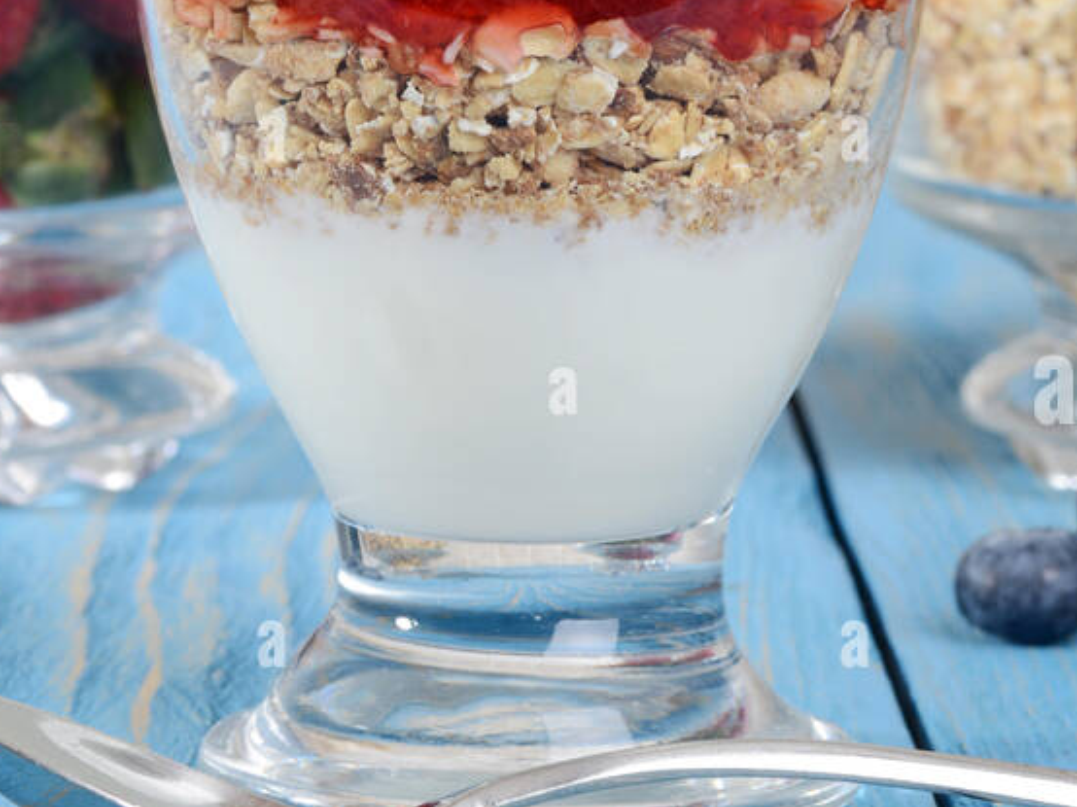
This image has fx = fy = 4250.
[INFO] depth reading for the parfait glass: 17.5 inches.
